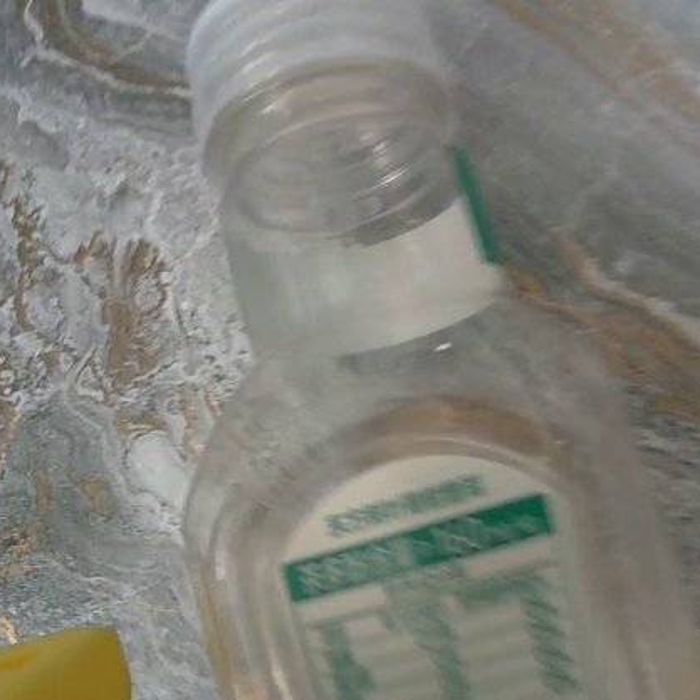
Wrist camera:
> From the hand camera, give the white cap's vertical offset from the gripper centerline.
Up by 3.1 inches
> distance gripper fingertips→the bottle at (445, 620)?
Approximately 1.2 inches
> Can you confirm the white cap lies to the right of the end effector? True or false?
False
> would 0.5 inches of forward travel leave the gripper short of the white cap
True or false?
True
